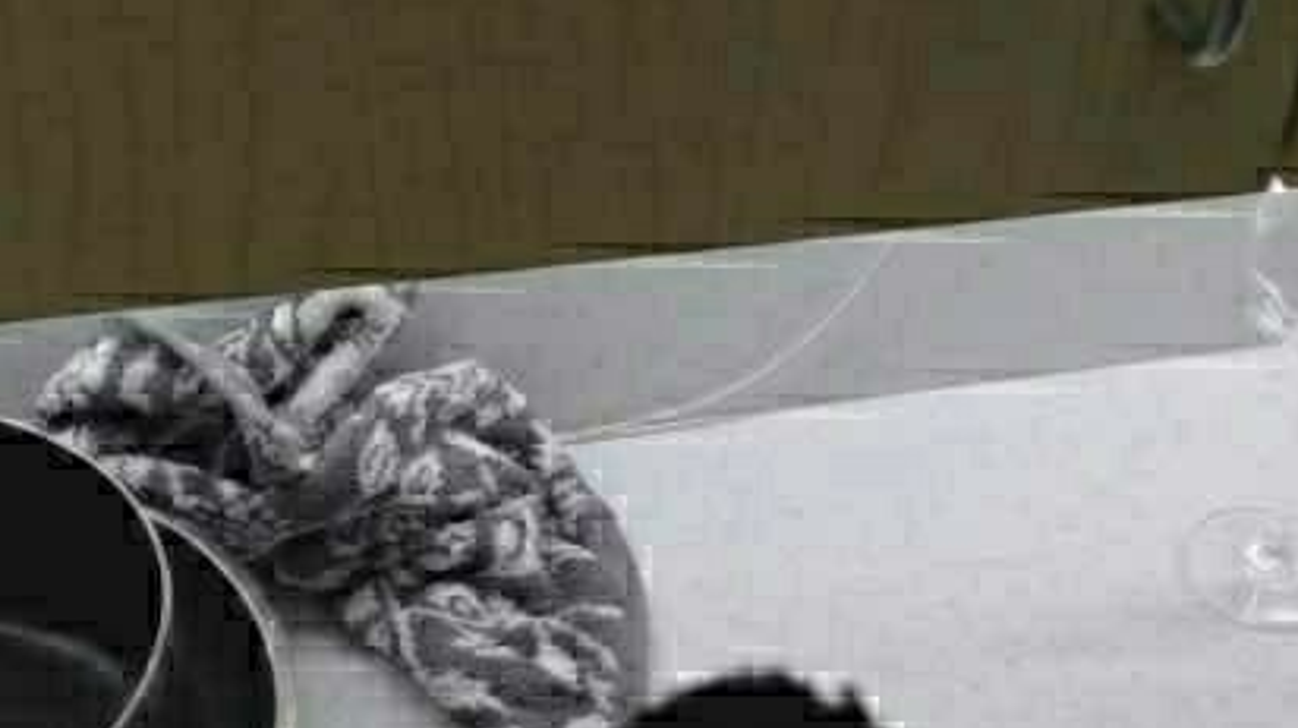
Can u tell how long the patterned cloth is
[centimeters] A rough figure will do.
About 20 centimeters

